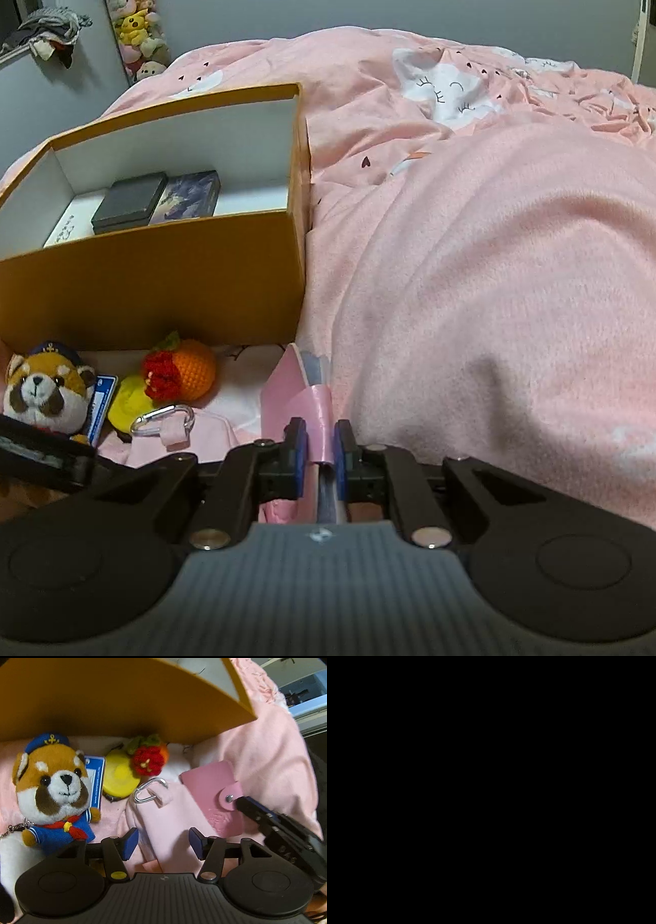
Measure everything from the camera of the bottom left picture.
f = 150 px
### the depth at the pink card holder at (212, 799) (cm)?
19.6 cm

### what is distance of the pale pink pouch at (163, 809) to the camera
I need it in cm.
16.7 cm

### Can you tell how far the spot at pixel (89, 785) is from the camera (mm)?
117 mm

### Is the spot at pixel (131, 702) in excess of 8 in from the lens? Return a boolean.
false

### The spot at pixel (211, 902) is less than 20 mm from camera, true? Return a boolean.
false

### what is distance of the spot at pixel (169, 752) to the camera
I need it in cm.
21.6 cm

